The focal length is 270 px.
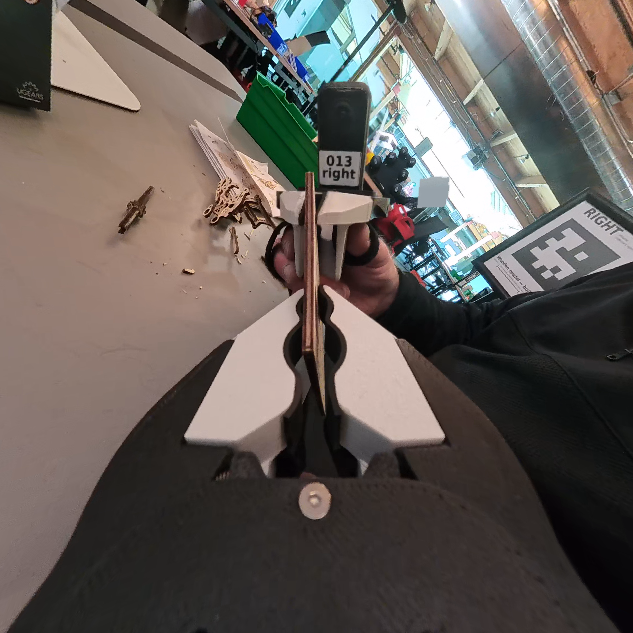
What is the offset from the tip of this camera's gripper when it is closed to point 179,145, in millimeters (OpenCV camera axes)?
(-192, -224, 220)

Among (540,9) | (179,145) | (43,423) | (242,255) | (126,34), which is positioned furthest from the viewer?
(540,9)

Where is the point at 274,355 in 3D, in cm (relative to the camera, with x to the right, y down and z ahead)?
(-1.4, 1.3, 8.8)

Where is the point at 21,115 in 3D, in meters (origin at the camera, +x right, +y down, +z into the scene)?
(-0.239, -0.163, 0.215)

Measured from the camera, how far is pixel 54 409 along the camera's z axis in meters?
0.137

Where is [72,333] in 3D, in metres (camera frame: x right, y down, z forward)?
(-0.148, 0.010, 0.161)

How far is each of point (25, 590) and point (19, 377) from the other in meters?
0.090

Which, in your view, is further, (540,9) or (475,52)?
(475,52)

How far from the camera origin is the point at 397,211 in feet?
8.419

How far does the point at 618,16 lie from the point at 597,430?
399.7 cm

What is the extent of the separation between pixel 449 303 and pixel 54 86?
52.8 cm

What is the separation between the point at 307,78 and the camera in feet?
11.728

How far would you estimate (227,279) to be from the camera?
0.961 ft

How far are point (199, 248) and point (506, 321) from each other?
38.0 cm

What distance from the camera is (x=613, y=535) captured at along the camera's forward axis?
160 mm

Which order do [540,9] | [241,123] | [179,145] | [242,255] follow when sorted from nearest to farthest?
[242,255] → [179,145] → [241,123] → [540,9]

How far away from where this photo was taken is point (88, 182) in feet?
0.747

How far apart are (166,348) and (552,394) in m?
0.315

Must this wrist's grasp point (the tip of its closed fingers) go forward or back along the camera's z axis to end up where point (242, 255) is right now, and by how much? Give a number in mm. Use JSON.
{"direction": "forward", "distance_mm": 189}

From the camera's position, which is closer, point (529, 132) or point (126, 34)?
point (126, 34)

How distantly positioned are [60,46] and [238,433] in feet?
1.557

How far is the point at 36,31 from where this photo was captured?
193mm

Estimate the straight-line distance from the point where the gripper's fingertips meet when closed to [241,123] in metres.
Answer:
0.678

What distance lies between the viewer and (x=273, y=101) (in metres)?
0.589

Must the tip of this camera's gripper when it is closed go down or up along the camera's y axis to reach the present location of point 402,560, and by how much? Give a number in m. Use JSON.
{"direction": "down", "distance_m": 0.054}

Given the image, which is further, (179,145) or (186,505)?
(179,145)

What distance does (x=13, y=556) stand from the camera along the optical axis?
10.6 centimetres
